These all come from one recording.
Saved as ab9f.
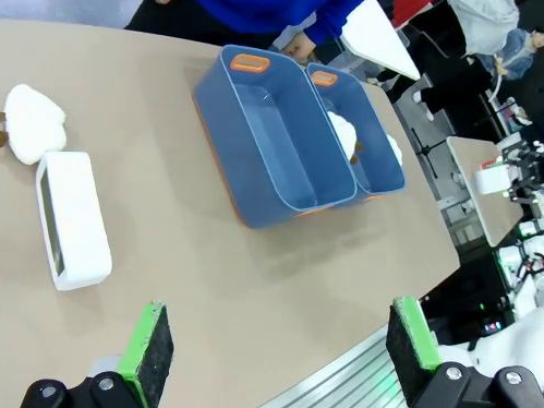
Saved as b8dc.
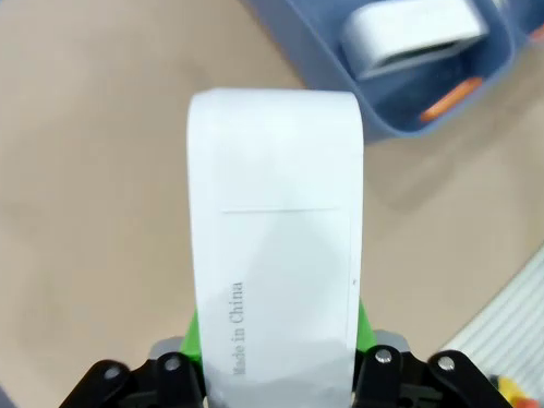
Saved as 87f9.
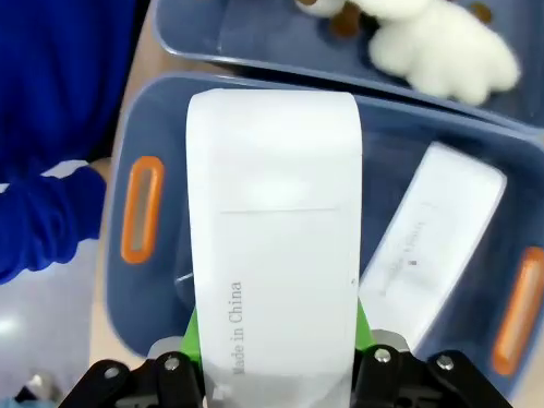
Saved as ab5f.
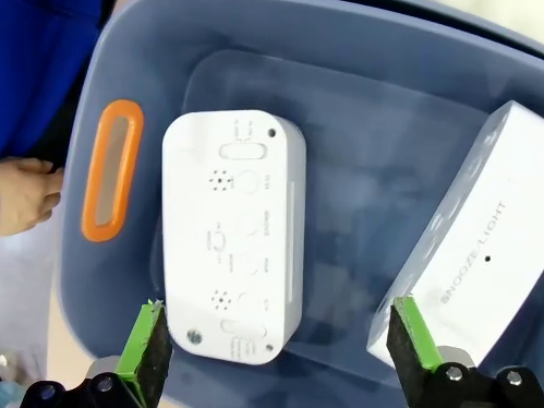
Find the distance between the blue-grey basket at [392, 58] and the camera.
7.0 inches
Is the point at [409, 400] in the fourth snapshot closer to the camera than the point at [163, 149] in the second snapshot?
yes
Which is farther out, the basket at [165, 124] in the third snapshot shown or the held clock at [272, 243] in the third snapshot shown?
the basket
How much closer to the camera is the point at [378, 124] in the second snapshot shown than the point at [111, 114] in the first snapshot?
8.1 inches
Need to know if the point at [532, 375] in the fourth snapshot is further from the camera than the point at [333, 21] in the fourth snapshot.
no
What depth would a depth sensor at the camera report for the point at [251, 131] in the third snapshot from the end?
4.0 inches
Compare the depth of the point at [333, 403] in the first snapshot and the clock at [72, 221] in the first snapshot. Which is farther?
the point at [333, 403] in the first snapshot
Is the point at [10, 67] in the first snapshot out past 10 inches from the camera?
yes
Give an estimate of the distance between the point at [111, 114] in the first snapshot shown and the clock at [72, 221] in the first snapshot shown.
8.2 inches
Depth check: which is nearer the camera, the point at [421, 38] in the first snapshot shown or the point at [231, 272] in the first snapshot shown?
the point at [231, 272] in the first snapshot shown
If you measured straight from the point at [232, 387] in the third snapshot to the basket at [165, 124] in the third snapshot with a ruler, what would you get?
8.6 inches
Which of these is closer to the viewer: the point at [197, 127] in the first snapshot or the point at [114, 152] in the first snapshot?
the point at [114, 152] in the first snapshot
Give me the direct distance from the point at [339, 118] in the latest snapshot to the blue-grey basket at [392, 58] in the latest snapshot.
2.3 inches
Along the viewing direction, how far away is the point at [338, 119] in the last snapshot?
9.1 inches
